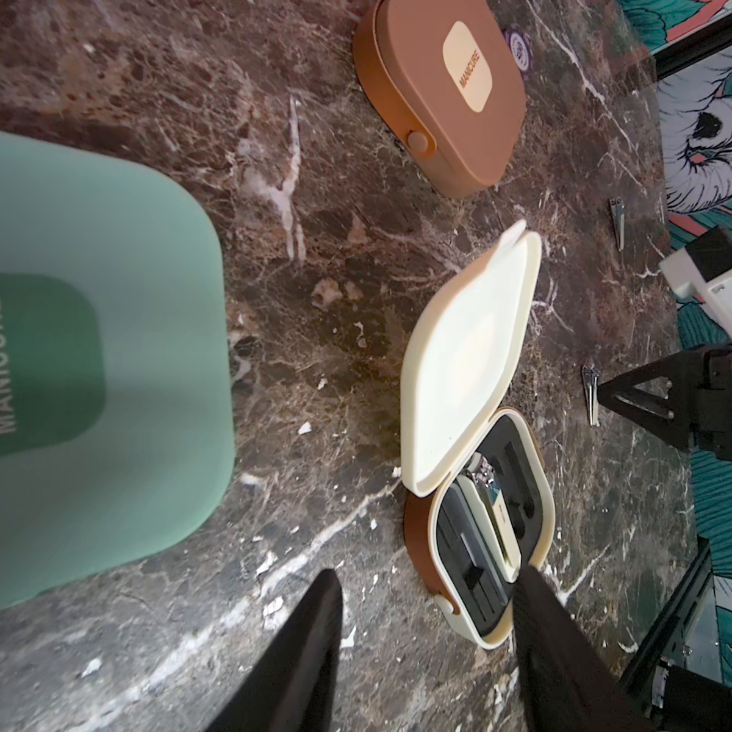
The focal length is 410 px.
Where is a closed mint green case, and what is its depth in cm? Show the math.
Pixel: (38, 316)
Edge pixels: (41, 142), (41, 591)
Size in the image = 591 − 142 = 449 px
Physical size ≈ 10.5 cm
Distance = focal length × physical size / size in the image = 410 × 10.5 / 449 = 9.6 cm
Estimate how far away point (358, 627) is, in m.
0.193
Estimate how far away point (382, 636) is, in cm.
20.2
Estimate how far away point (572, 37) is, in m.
0.418
